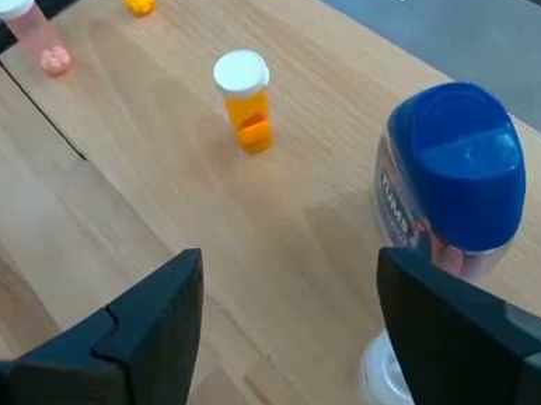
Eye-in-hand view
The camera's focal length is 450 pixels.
Input: After mirroring the image left-to-right, would the large blue bottle at (449, 196) sit to the right or left of the pink bottle at (13, 7)?
Output: left
Input: If the orange bottle at (240, 67) is nudged a bit to the left in the camera view, does the horizontal gap between it and the pink bottle at (13, 7) shrink?
Output: yes
Input: If a horizontal line sweeps up the photo from its bottom edge, which would it touch first, the large blue bottle at (449, 196) or the pink bottle at (13, 7)?
Output: the large blue bottle
Input: If the photo is rotated 180 degrees, on which side of the orange bottle at (240, 67) does the large blue bottle at (449, 196) appear, right or left?
Output: left
Input: Which of the large blue bottle at (449, 196) or the pink bottle at (13, 7) has the larger y coordinate if y increases upward in the image?
Output: the pink bottle
Input: Which of the pink bottle at (13, 7) or the large blue bottle at (449, 196) would a ball rolled straight from the camera at constant speed take longer to hit, if aimed at each in turn?
Output: the pink bottle
